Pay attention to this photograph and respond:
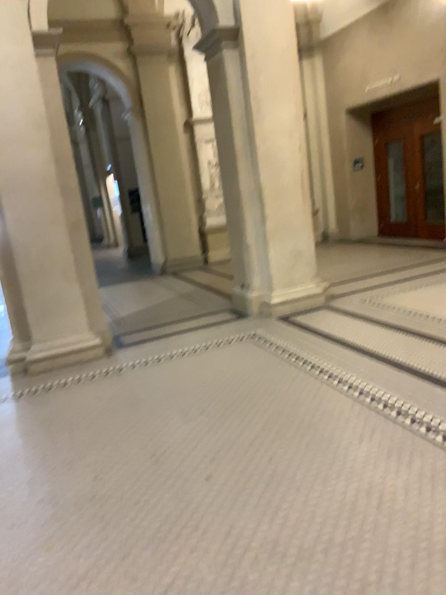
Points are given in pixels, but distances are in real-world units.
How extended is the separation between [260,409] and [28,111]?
3368 millimetres

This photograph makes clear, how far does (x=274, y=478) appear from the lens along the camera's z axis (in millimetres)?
2582

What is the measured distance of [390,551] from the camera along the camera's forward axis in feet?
6.57

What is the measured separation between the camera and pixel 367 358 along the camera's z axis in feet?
13.5

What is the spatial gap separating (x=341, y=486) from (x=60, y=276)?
3403mm

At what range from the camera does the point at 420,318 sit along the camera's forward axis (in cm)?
489

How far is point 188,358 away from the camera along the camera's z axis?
4652 mm

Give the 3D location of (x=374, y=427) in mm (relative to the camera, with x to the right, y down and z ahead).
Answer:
(913, 820, 2973)

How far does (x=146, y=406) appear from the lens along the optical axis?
371cm

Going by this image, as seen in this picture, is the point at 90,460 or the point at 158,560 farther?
the point at 90,460

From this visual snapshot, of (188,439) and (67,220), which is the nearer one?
(188,439)

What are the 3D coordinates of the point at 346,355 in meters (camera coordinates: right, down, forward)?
(1.06, 0.55, 4.22)

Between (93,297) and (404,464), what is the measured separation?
3383 millimetres

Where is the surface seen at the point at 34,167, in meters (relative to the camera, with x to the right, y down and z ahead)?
(-1.73, -1.14, 4.59)

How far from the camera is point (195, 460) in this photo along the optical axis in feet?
9.39

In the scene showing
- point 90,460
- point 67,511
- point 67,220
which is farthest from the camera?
point 67,220

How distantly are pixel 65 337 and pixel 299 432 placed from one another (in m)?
2.75

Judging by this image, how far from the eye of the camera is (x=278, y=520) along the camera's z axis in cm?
226

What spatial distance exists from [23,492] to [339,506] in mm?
1744

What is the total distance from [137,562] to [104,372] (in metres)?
2.58

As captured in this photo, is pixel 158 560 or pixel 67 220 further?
pixel 67 220

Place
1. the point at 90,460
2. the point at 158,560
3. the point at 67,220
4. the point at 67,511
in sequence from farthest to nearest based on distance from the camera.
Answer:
the point at 67,220 → the point at 90,460 → the point at 67,511 → the point at 158,560

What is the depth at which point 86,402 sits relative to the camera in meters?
3.95
